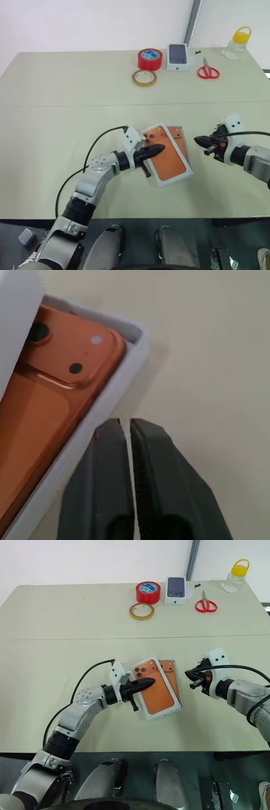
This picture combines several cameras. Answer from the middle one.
1. What depth does the camera see the spot at pixel (14, 508) at?
(a) 109 mm (b) 34 mm (c) 19 mm (d) 61 mm
a
2. From the camera's point of view, is the spot at pixel (86, 459) or the spot at pixel (133, 360) farther away?
(a) the spot at pixel (86, 459) (b) the spot at pixel (133, 360)
b
3. Tell me the distance from the camera to the phone at (48, 384).
(a) 96 mm (b) 135 mm
b
4. Depth estimate for the spot at pixel (6, 448), please.
(a) 52 mm (b) 119 mm (c) 78 mm
b
5. Under 280 mm from the camera, the spot at pixel (79, 384)?
(a) Yes (b) No
a
6. Work out how far the spot at pixel (82, 356) is from the camera's viewpoint.
(a) 142 mm (b) 93 mm
a
